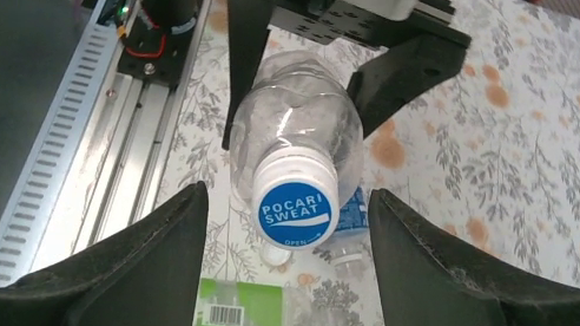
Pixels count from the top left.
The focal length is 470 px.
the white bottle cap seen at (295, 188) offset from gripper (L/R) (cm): right: 0.2
